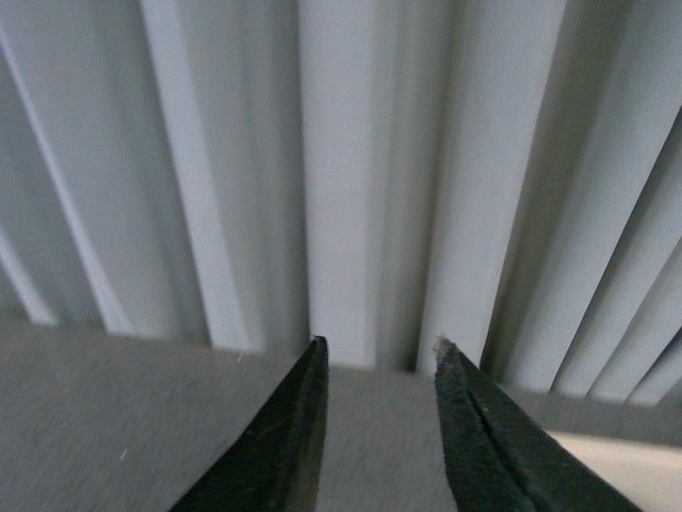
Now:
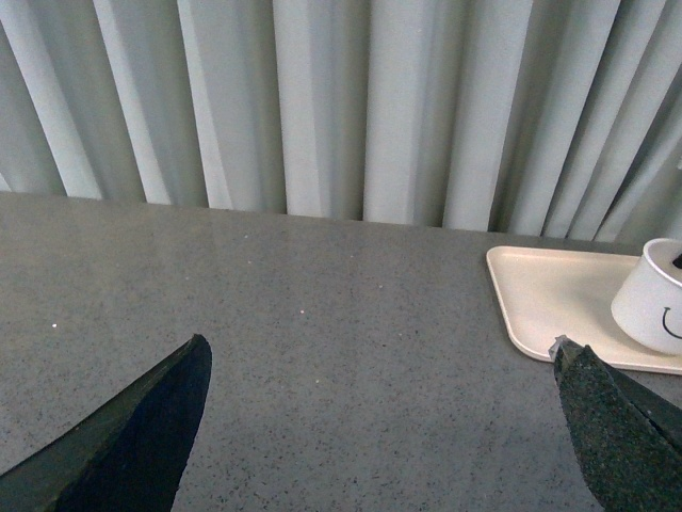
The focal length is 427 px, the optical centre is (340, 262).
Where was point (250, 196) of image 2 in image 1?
[159, 314]
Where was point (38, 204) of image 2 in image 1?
out of view
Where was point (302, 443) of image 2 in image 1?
out of view
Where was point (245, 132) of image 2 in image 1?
[141, 239]
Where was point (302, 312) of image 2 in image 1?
out of view
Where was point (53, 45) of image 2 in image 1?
out of view
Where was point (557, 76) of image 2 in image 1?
[582, 191]
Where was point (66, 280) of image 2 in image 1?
out of view
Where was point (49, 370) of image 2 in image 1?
out of view
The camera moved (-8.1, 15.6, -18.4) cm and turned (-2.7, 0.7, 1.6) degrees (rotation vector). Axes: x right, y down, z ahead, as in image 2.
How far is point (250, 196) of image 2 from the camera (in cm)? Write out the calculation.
In image 1: (159, 314)
Lens distortion: small
Corrected for the turn = (159, 314) rotated by (2.7, -0.7, -1.6) degrees = (155, 299)
Disparity in y = 299 − 196 = 103 px
Pixels from centre = 299 − 262 = 37 px
Depth = (focal length × move down − pixels from centre × move ahead) ÷ disparity = (427 × 15.6 − 37 × (-18.4)) ÷ 103 = (6661.2 − (-680.8)) ÷ 103 = 7342 ÷ 103 = 71.3 cm
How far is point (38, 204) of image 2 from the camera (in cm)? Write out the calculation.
In image 1: out of view, so can't triangulate
Depth ≈ 74.1 cm
